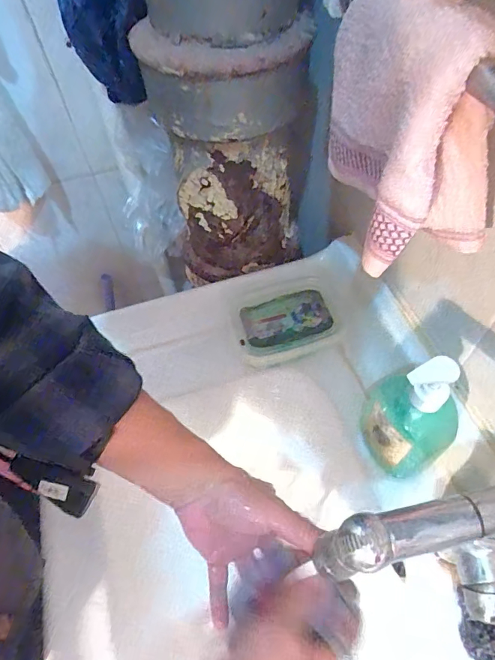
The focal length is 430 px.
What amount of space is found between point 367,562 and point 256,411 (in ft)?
1.183

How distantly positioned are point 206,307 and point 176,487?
0.921 feet

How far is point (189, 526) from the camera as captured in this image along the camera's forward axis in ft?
1.245

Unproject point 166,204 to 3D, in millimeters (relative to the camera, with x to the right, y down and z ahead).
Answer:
(-128, -200, 674)

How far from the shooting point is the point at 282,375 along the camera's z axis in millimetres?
572

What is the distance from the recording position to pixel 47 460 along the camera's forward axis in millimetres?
338

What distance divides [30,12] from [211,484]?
582 mm

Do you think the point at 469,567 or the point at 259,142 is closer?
the point at 469,567

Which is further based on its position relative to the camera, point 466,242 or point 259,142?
point 259,142

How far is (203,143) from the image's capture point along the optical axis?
1.546 ft

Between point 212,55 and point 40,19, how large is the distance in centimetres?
27.3

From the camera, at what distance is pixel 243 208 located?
0.536 m

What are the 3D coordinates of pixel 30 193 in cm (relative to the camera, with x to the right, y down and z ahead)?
(-32.0, -20.1, 62.3)

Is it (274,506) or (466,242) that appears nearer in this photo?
(466,242)

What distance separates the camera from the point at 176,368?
600 millimetres

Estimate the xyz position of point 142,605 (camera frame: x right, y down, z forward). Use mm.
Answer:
(-114, 299, 466)

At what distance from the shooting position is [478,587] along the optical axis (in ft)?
1.207

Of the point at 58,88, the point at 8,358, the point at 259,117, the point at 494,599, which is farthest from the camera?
the point at 58,88

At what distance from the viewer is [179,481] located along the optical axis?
0.364m

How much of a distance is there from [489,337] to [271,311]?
25.7 centimetres

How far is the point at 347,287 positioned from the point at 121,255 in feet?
1.472

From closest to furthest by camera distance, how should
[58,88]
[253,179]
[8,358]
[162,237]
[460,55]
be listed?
[460,55], [8,358], [253,179], [58,88], [162,237]

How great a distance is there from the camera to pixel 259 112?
0.437 m
